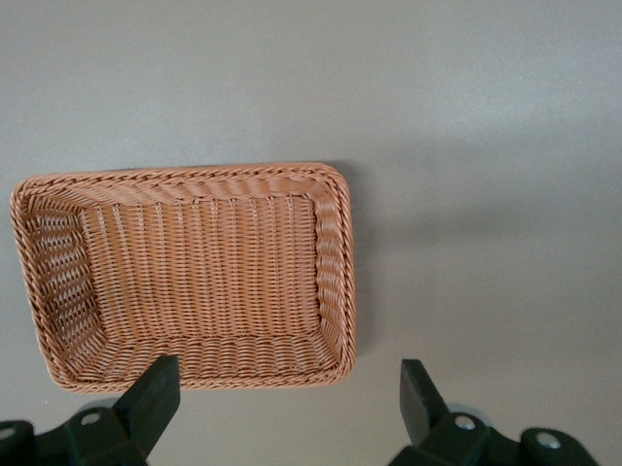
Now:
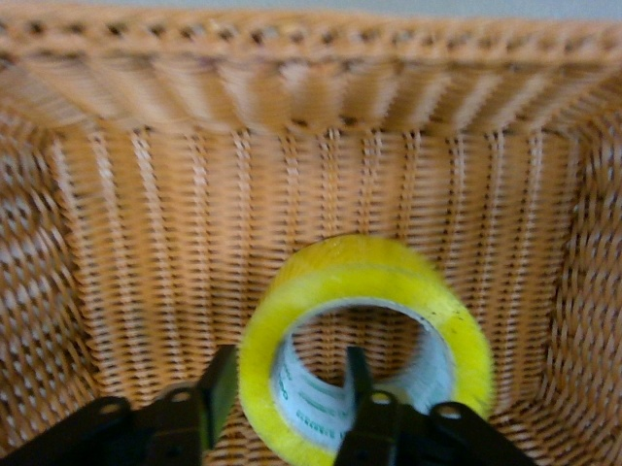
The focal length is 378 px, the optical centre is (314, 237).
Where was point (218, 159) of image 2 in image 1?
[148, 215]
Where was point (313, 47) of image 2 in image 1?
[163, 179]
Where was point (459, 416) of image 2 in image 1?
on the gripper
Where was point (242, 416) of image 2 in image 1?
[169, 338]
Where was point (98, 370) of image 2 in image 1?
[101, 313]
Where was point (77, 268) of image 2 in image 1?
[91, 264]
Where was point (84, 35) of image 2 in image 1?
[88, 181]
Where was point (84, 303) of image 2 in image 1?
[94, 280]
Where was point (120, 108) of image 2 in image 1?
[106, 198]
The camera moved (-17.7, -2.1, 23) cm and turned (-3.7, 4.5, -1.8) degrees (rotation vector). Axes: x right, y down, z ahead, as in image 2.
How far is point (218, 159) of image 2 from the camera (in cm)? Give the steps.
Same point in image 1: (148, 215)
Lens distortion: small
Without the rotation = (148, 215) rotated by (3.7, -4.5, 1.8) degrees = (111, 183)
Shift in x = 111 - 218 = -107 px
Pixels from centre = 111 - 314 = -203 px
Depth = (focal length · move right - pixels from centre · move ahead) / shift = (378 · (-17.7) - (-203) · 23) / (-107) = (-6690.6 - (-4669)) / (-107) = -2021.6 / (-107) = 18.9 cm
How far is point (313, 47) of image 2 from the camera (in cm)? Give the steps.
Same point in image 1: (163, 179)
Lens distortion: small
Without the rotation = (163, 179) rotated by (3.7, -4.5, 1.8) degrees = (128, 146)
Shift in x = 128 - 313 = -185 px
Pixels from centre = 128 - 314 = -186 px
Depth = (focal length · move right - pixels from centre · move ahead) / shift = (378 · (-17.7) - (-186) · 23) / (-185) = (-6690.6 - (-4278)) / (-185) = -2412.6 / (-185) = 13.0 cm
